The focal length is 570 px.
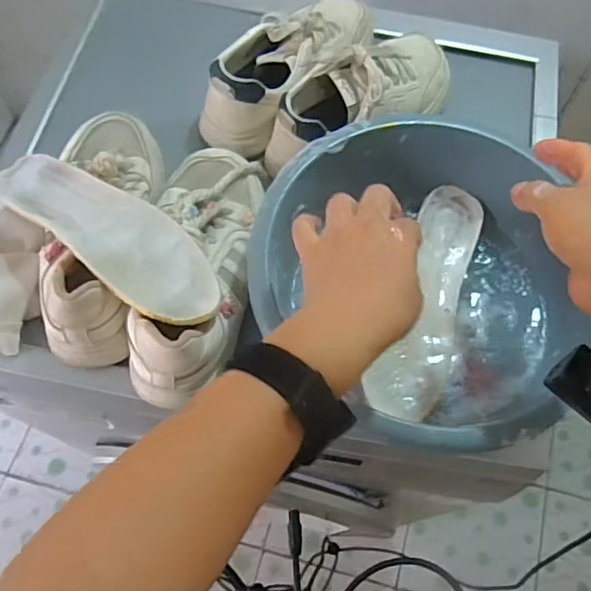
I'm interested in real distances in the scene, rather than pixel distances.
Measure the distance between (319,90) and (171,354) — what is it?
0.333 meters

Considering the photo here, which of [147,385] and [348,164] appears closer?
[147,385]

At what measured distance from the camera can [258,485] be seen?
0.267 m

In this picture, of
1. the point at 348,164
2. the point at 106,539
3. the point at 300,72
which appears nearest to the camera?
the point at 106,539

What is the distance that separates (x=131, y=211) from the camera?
1.647 ft

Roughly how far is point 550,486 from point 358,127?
3.697 feet

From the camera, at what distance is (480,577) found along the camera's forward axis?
1.214m

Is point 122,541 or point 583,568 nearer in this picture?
point 122,541

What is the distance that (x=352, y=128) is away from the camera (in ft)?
1.671

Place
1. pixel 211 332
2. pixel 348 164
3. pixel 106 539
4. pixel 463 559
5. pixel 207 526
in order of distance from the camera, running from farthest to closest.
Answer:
pixel 463 559 → pixel 348 164 → pixel 211 332 → pixel 207 526 → pixel 106 539

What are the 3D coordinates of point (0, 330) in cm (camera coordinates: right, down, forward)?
(-26.6, 3.3, 53.0)

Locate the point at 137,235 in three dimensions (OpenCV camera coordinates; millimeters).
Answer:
(-133, -50, 493)

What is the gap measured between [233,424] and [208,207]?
0.303m

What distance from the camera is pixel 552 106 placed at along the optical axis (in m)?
0.669

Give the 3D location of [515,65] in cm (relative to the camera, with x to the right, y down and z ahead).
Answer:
(28.0, -29.2, 71.4)

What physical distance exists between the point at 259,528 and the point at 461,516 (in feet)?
1.502

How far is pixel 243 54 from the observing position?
2.050ft

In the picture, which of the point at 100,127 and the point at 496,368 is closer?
the point at 496,368

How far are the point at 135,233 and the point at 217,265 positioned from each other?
74 mm

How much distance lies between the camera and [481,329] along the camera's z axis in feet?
1.683

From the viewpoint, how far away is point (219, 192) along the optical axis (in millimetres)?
549

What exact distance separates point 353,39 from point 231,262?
31.8 centimetres

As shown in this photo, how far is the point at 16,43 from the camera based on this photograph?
147.9cm
